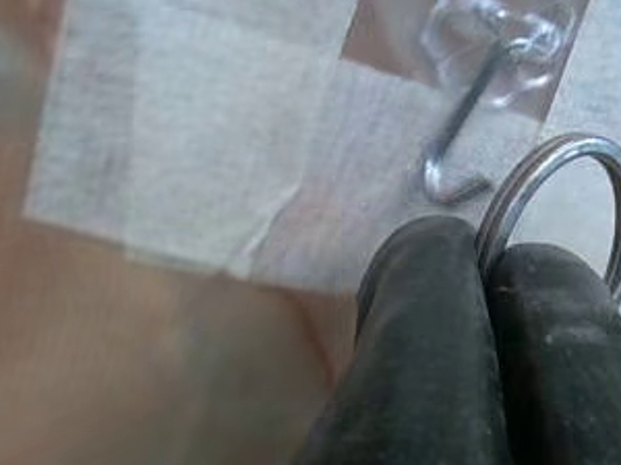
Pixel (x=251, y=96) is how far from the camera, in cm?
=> Approximately 10.6 cm.
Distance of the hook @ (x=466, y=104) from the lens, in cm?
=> Roughly 11.5 cm from the viewpoint.
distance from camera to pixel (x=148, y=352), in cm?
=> Estimated at 11.8 cm.
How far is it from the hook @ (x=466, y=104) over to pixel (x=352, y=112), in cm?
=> 1.7 cm
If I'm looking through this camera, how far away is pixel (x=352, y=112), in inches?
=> That's 4.4 in.
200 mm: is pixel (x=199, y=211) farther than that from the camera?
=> no
